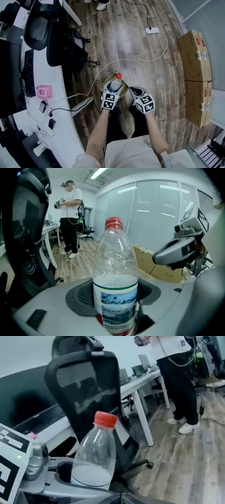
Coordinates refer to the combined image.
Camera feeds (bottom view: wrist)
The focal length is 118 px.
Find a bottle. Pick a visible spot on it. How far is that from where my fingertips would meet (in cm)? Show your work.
Where the fingertips would meet: at (116, 492), depth: about 10.7 cm
Bottle: at (94, 453), depth: about 14.9 cm
Forward = object depth - fingertip depth = 14.9 - 10.7 = 4.2 cm
Right of the fingertips: about -3.1 cm
Down from the fingertips: about -3.1 cm
Straight-line distance = sqrt(forward^2 + right^2 + down^2) = sqrt(4.2^2 + (-3.1)^2 + (-3.1)^2) = 6.1 cm
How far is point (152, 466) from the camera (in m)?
1.124
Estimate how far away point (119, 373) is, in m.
0.741
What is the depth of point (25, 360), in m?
2.669
